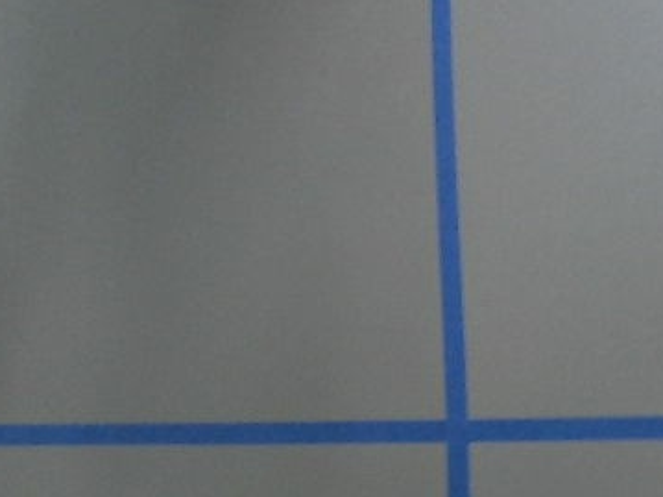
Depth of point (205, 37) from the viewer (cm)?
43.9 cm
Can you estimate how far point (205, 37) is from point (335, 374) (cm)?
18.3 cm
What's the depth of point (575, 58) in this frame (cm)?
39.8 cm
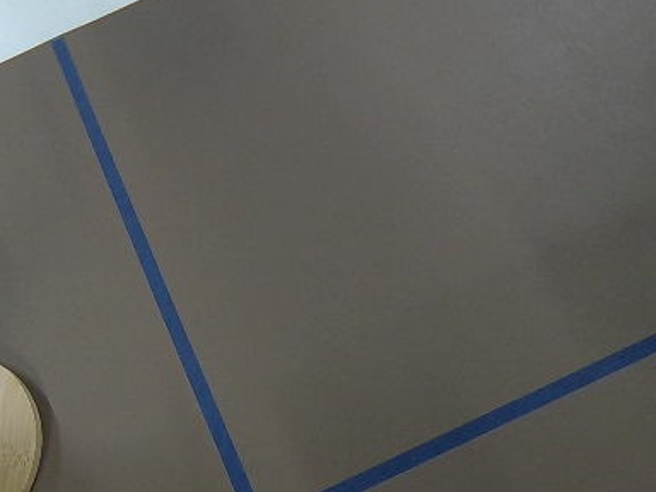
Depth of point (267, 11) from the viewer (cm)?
60.2 cm
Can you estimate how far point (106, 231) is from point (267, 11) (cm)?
20.5 cm
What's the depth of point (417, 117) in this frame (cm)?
55.5 cm
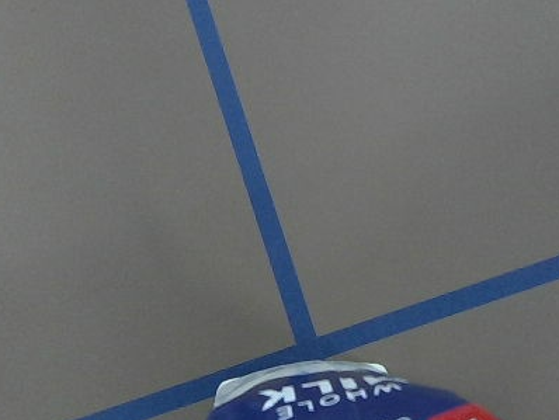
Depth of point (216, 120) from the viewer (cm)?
31.6 cm
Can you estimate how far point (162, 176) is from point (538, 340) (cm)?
18.8 cm
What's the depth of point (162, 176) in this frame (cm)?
31.5 cm
